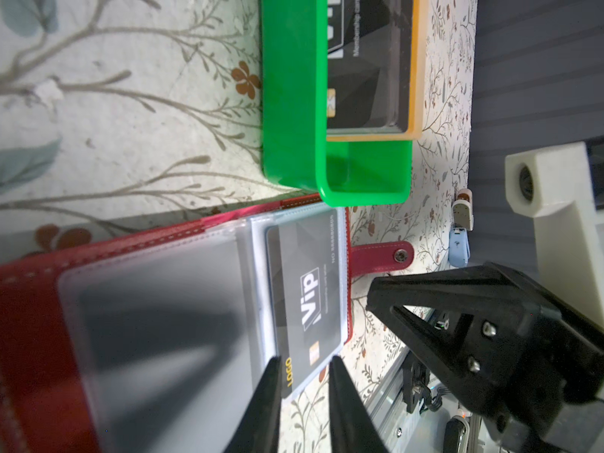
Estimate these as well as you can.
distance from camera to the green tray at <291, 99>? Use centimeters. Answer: 9.7 cm
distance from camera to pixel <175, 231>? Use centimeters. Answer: 8.9 cm
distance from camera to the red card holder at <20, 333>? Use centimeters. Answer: 6.1 cm
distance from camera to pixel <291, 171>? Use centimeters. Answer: 10.2 cm
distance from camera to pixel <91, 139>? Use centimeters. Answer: 7.4 cm
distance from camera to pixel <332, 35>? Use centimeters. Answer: 11.0 cm
